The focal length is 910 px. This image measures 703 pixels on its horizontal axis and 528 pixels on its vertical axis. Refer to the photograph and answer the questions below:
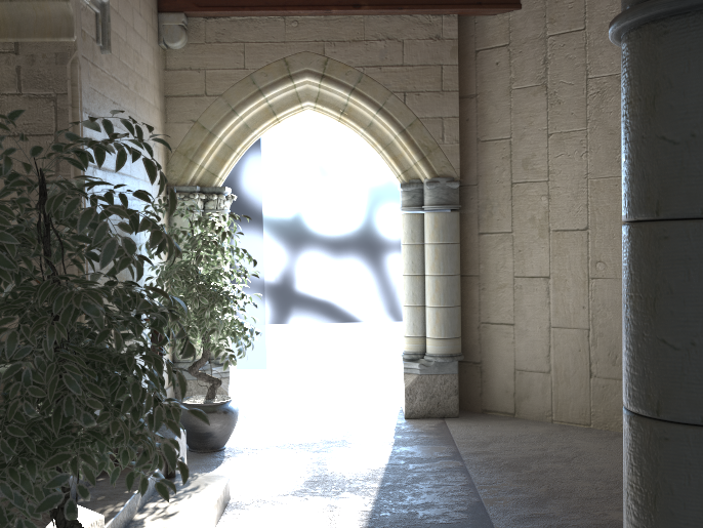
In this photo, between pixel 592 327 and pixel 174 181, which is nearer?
pixel 592 327

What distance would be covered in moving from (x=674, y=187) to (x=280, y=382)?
25.5 ft

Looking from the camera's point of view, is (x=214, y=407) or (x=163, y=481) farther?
(x=214, y=407)

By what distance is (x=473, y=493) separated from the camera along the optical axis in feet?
15.0

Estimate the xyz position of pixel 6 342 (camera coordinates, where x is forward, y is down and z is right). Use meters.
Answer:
(2.05, 0.18, -0.77)

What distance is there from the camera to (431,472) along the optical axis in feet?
16.6

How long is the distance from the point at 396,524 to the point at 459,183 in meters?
3.12

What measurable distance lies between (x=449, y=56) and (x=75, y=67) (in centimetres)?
294

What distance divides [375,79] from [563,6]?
140cm

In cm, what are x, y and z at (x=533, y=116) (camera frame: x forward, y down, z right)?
(642, -104, 129)

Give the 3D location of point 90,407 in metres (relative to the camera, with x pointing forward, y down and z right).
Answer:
(2.20, 0.35, -0.63)

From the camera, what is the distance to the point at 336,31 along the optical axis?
6.62m

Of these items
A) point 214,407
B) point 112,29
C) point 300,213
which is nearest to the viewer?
point 112,29

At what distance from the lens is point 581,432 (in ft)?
19.7

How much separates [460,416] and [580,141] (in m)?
2.17

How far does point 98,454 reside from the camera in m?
2.40

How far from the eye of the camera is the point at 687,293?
1004 mm

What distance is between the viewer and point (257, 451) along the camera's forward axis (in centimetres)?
569

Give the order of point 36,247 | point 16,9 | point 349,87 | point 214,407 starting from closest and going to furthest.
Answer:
point 36,247
point 16,9
point 214,407
point 349,87

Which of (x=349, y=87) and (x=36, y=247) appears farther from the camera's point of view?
(x=349, y=87)

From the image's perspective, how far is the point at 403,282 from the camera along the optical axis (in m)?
6.87

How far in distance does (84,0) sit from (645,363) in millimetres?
4271

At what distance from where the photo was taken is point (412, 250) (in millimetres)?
6785
